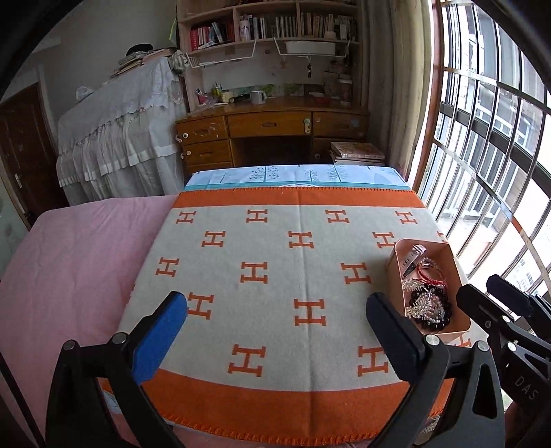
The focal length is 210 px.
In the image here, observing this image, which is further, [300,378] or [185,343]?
[185,343]

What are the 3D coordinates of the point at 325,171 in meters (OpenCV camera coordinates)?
(0.152, -0.184, 0.599)

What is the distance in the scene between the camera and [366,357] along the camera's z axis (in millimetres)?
236

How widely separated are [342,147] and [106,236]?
1155 millimetres

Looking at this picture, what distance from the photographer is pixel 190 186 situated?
1.934 feet

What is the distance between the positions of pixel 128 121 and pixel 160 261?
129.8 cm

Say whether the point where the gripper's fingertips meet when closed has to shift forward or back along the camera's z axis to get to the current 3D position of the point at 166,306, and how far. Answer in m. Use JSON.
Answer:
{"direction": "back", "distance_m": 0.039}

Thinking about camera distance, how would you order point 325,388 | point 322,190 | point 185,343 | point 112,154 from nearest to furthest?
point 325,388 < point 185,343 < point 322,190 < point 112,154

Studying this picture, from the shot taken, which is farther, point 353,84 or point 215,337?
point 353,84

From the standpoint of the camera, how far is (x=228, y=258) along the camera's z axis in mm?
383

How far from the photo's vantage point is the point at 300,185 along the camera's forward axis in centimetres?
54.6

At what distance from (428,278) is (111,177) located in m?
1.840

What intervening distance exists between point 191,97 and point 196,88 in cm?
10.5

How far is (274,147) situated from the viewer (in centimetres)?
136.4

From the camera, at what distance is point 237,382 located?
22.7cm

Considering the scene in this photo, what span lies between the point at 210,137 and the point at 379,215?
112.6cm

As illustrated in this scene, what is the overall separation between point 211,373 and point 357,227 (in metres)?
0.378

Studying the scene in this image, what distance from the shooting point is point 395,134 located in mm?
746

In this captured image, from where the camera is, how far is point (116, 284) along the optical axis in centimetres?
49.2

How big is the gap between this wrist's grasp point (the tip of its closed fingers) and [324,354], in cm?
18.8

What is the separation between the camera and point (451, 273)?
0.273m

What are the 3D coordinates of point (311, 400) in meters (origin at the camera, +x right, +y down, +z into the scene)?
(0.047, 0.210, 0.203)

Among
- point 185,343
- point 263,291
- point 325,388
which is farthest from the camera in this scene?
point 263,291

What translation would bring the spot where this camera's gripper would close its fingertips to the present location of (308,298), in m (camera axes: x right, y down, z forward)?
(0.052, 0.065, 0.185)

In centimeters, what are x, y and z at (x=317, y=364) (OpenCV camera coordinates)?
(5.8, 17.3, 24.0)

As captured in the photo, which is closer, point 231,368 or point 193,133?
point 231,368

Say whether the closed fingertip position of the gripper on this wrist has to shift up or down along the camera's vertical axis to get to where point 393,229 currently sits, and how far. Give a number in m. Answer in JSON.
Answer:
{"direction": "up", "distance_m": 0.044}
